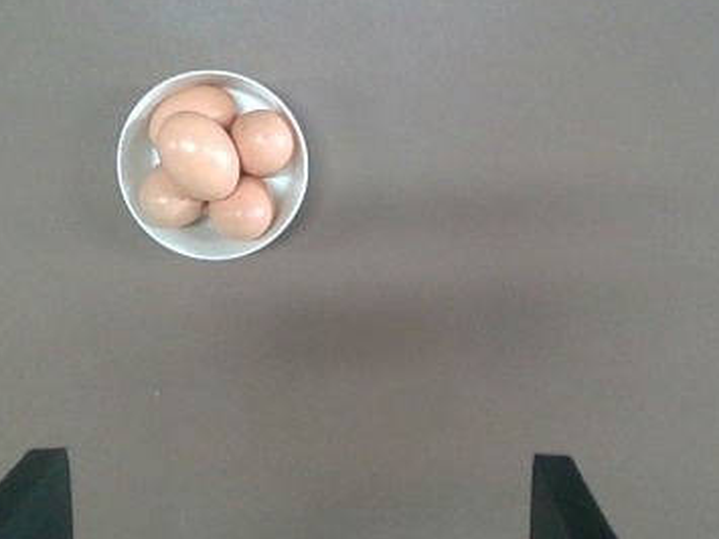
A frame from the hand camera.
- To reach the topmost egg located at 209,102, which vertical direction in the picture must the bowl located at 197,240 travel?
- Up
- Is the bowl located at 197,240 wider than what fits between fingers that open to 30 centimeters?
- Nope
